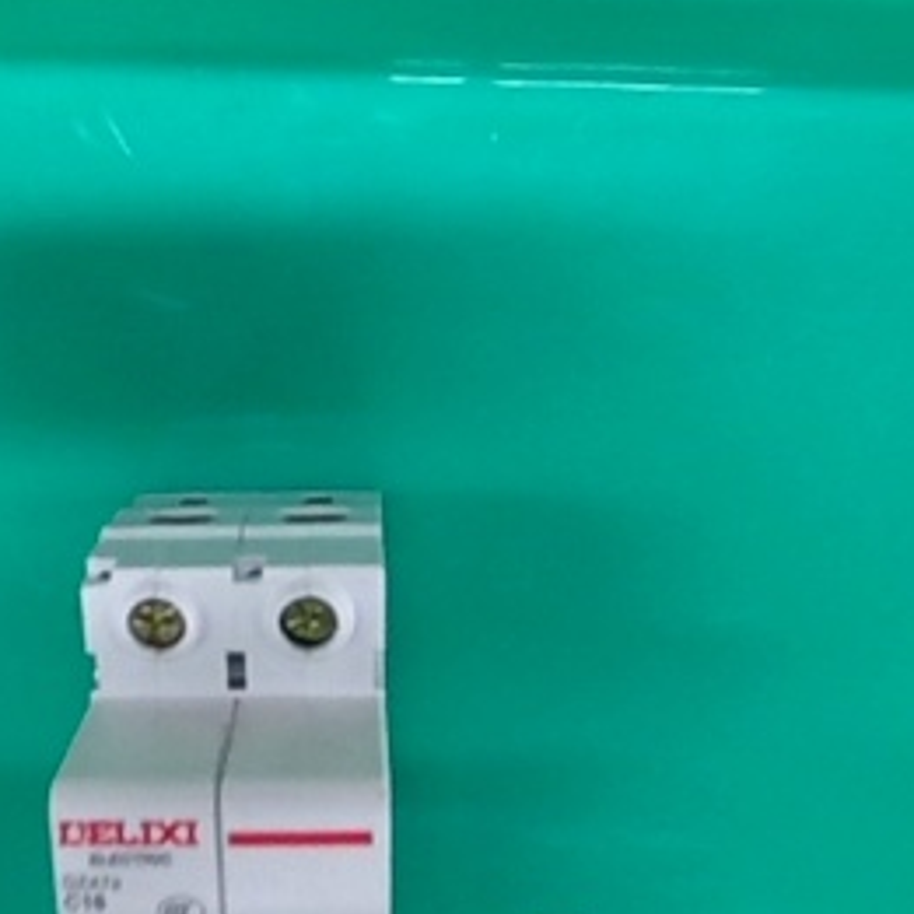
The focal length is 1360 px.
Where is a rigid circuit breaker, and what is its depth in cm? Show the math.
Position in the image: (222, 793)
Edge pixels: (54, 838), (386, 838)
Size in pixels = 386 - 54 = 332 px
Physical size ≈ 3.6 cm
Depth = focal length · physical size / size in pixels = 1360 · 3.6 / 332 = 14.7 cm
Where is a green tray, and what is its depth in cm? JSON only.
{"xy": [859, 302], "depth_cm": 18.9}
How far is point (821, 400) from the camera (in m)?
0.193
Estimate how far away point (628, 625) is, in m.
0.202
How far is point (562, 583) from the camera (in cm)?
20.1
